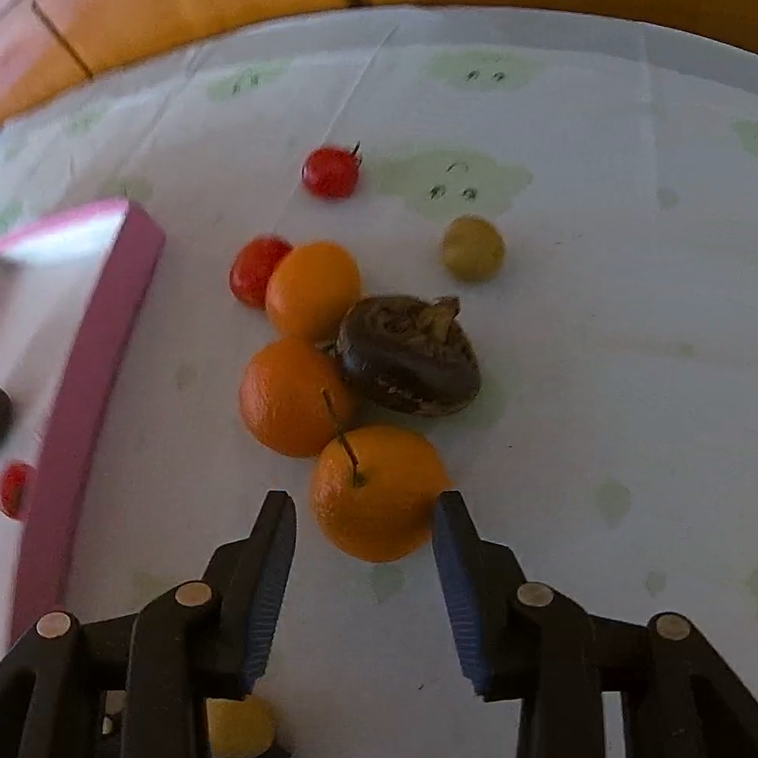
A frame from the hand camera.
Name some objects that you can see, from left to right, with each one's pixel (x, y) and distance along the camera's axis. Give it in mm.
1. red cherry tomato: [250, 272], 183 mm
2. orange fruit: [292, 395], 142 mm
3. orange fruit: [309, 292], 162 mm
4. red cherry tomato: [328, 171], 197 mm
5. orange fruit: [374, 490], 123 mm
6. dark brown mushroom: [410, 354], 133 mm
7. yellow round fruit: [472, 248], 162 mm

